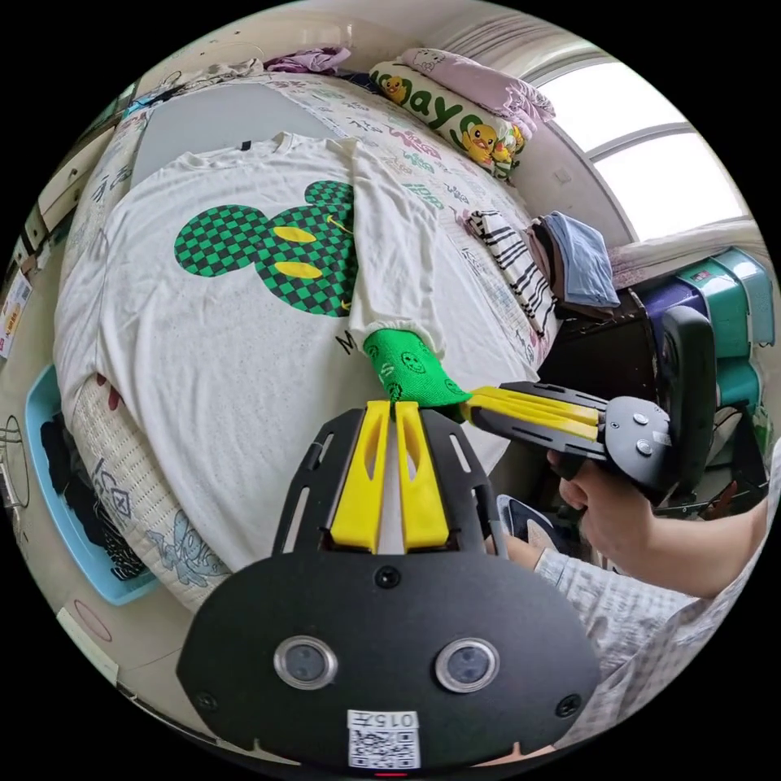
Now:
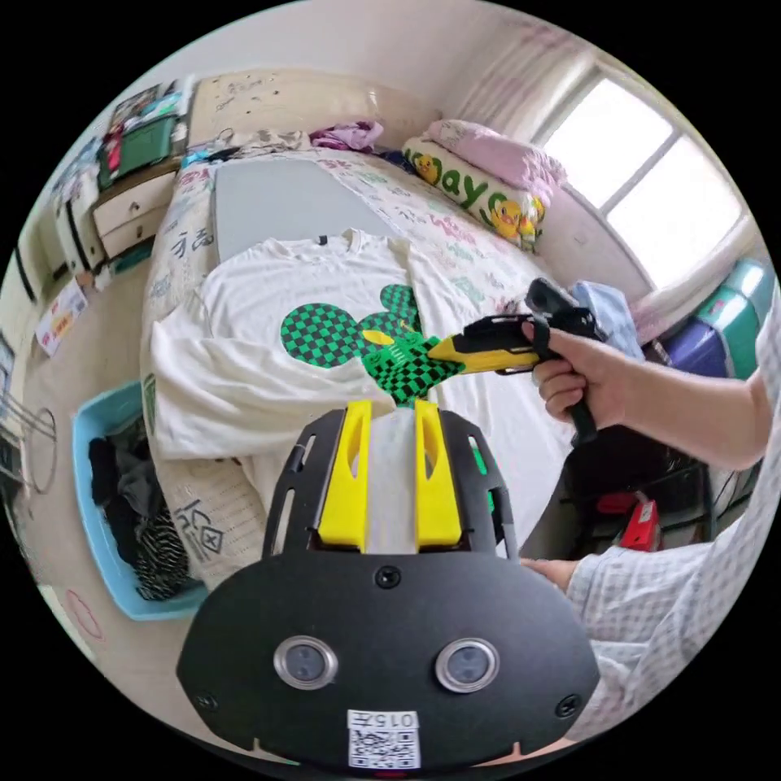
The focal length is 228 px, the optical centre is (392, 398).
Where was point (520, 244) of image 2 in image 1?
[492, 170]
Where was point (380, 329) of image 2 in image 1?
[298, 225]
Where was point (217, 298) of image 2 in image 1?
[119, 227]
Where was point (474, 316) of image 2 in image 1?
[428, 218]
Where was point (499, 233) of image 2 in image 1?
[469, 157]
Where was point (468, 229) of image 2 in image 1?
[433, 145]
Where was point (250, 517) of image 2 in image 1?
[147, 470]
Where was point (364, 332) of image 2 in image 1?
[276, 229]
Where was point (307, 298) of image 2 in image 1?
[212, 202]
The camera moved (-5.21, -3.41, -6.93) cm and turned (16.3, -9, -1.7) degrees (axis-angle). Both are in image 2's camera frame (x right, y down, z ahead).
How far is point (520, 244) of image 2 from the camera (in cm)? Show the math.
Same point in image 1: (492, 170)
Lens distortion: too large to triangulate
Estimated depth ≈ 108.4 cm
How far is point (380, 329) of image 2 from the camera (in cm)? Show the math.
Same point in image 1: (298, 225)
Lens distortion: too large to triangulate
Estimated depth ≈ 36.1 cm
